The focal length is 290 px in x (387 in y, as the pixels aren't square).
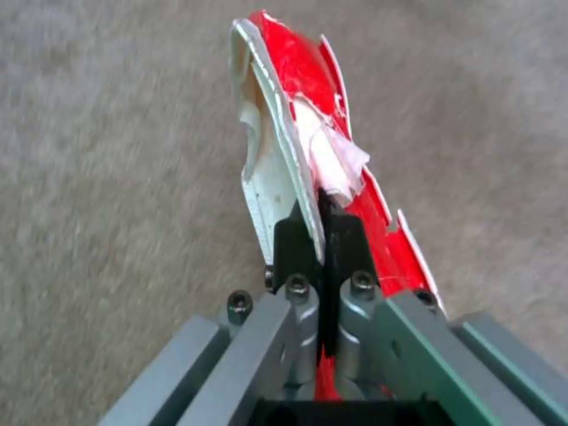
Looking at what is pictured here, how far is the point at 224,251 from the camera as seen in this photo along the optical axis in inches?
7.37

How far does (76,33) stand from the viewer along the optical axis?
22.1 centimetres

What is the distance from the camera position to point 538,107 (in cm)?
30.3

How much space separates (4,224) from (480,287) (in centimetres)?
31.5

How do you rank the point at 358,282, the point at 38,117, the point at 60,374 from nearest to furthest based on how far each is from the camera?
1. the point at 358,282
2. the point at 60,374
3. the point at 38,117

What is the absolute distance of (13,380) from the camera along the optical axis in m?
0.144

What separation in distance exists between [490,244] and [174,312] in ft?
0.785

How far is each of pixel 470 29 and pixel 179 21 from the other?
1.033 feet

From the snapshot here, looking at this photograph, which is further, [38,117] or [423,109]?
[423,109]

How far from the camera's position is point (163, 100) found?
21.6 cm

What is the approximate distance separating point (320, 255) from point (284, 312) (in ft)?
0.112

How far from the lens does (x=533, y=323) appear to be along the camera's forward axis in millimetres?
213

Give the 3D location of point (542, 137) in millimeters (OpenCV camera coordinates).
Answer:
(257, -58, 287)

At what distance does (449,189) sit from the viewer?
242mm

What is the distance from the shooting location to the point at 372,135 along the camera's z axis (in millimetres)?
245

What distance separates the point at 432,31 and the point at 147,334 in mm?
346

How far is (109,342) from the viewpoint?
15.7 cm

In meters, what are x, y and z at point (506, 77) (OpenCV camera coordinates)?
(0.238, -0.111, 0.309)

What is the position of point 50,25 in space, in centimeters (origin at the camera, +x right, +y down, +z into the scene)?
(-18.0, -10.8, 21.9)

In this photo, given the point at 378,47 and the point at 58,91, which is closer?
the point at 58,91

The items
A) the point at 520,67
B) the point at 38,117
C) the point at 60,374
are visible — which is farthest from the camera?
the point at 520,67

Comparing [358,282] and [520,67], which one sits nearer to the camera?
[358,282]

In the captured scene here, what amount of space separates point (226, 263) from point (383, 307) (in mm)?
121
